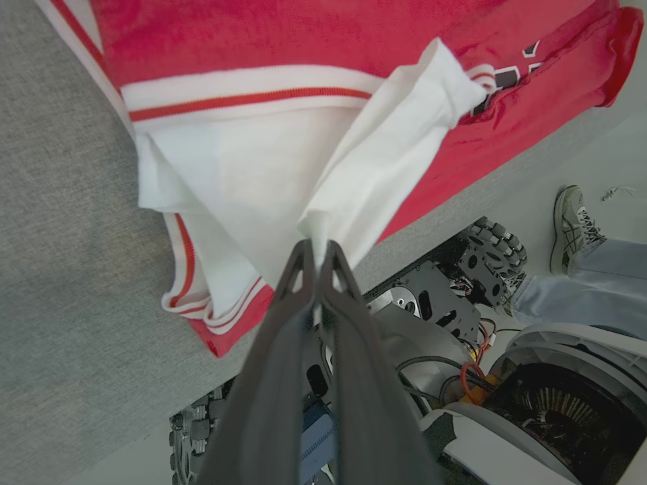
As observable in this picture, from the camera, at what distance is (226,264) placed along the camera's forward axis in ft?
0.498

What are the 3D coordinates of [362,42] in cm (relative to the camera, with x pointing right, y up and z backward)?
(2.1, 10.6, -17.1)

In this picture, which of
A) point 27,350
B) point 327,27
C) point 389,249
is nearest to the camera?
point 27,350

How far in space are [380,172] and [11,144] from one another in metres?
0.142

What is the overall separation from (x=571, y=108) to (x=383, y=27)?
0.233 meters

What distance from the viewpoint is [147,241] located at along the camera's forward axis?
147mm

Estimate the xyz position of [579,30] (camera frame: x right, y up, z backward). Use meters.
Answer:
(0.218, 0.180, -0.273)

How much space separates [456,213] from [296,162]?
0.540 ft

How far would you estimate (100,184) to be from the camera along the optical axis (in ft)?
0.425

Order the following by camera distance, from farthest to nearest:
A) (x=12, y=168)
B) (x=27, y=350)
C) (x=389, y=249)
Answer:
1. (x=389, y=249)
2. (x=27, y=350)
3. (x=12, y=168)

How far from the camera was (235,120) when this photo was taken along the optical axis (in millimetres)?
138

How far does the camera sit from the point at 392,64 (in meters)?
0.184

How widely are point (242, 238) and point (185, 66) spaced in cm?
7.4

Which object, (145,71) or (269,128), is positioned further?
(269,128)

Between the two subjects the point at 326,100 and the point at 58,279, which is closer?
the point at 58,279

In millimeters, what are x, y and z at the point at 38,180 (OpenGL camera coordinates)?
(-111, 24, -118)

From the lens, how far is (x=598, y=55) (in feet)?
0.946

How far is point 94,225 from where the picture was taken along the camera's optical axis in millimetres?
133

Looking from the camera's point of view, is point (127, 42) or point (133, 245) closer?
point (127, 42)

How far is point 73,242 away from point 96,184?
27 millimetres

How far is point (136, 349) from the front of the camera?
160mm

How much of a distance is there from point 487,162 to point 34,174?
11.28 inches

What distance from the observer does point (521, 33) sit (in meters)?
0.233
